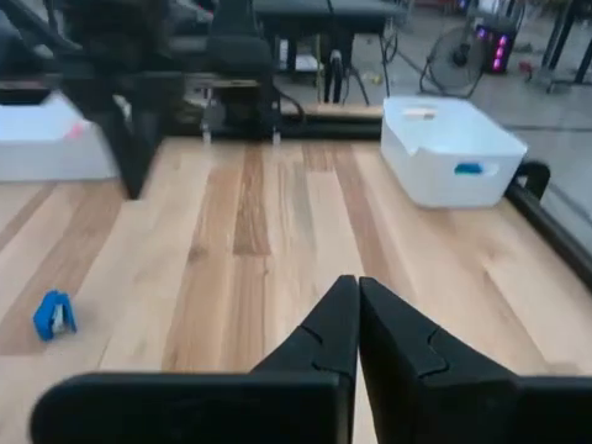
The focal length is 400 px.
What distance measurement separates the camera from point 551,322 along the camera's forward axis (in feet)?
1.15

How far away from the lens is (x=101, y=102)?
0.26 metres

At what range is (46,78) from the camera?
0.850 ft

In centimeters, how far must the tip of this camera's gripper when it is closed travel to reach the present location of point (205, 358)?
23.9

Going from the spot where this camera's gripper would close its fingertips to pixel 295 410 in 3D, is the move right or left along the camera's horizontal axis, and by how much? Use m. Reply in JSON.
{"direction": "left", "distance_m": 0.017}

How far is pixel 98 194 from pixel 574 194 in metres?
2.67

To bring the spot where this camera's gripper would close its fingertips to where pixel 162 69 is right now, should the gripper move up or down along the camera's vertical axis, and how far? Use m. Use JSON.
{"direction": "up", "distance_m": 0.116}

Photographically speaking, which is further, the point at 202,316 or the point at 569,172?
the point at 569,172

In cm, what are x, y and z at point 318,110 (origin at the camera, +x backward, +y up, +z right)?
(-73.3, 20.3, 4.3)

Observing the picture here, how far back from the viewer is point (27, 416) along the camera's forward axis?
0.895 feet

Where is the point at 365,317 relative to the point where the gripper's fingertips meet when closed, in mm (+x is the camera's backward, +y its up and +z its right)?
(23, -1, -2)

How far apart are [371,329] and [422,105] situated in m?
0.60

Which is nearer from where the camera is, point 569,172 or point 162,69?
point 162,69

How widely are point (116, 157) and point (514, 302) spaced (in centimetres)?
36.0

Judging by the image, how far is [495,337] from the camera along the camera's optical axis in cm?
33.7

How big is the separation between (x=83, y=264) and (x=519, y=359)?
0.40 meters

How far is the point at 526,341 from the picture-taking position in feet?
1.09

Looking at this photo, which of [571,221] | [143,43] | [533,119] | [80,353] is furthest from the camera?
[533,119]

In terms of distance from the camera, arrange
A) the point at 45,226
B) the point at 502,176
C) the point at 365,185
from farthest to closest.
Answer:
the point at 365,185 > the point at 502,176 > the point at 45,226

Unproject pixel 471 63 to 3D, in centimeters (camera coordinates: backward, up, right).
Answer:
(-388.3, 156.9, 174.2)

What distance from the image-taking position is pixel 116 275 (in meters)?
0.38

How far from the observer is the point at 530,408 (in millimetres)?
34

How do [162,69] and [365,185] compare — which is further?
[365,185]

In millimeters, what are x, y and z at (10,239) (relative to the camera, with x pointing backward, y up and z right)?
(-420, -18, -286)

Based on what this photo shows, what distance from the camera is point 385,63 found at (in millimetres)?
3928

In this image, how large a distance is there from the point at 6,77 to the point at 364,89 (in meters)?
3.28

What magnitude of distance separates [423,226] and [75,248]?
0.38 metres
